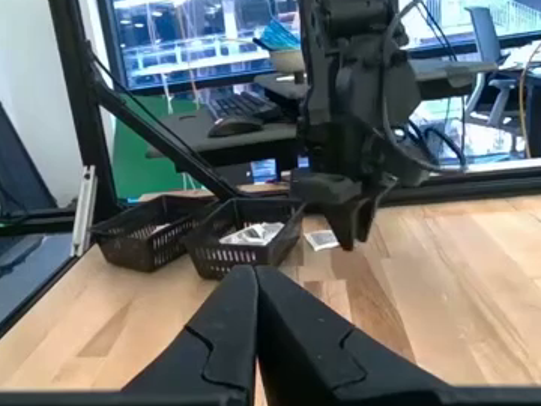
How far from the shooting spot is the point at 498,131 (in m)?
2.92

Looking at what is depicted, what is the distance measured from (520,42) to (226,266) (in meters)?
3.44

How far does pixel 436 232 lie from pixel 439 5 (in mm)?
3142

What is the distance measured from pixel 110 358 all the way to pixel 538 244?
1.574 ft

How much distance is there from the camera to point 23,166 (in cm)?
295.6

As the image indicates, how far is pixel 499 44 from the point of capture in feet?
10.89

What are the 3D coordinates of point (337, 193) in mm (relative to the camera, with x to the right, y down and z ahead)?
(62, -9, 475)

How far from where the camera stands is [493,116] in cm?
292.6

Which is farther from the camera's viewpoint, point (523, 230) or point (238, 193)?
point (238, 193)

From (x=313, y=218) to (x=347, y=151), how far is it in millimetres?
225

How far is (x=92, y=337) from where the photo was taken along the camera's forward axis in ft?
1.55

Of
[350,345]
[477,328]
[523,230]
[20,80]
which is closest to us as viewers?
[350,345]

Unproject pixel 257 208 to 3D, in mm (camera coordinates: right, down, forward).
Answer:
(-20, 7, 687)

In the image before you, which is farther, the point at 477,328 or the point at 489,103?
the point at 489,103

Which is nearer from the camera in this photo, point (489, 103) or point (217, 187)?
point (217, 187)

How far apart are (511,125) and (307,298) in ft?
10.04

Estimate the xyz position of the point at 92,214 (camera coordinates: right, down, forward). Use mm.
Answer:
(-280, 18, 739)

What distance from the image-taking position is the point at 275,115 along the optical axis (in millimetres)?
1199

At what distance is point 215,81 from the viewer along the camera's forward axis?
3.41 metres

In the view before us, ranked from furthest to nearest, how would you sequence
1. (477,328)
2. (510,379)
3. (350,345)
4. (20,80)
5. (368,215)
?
(20,80) > (368,215) > (477,328) > (510,379) > (350,345)

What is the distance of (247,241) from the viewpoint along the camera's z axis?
59.6 centimetres

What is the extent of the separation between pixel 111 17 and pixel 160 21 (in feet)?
1.16

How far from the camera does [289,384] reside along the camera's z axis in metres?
0.08
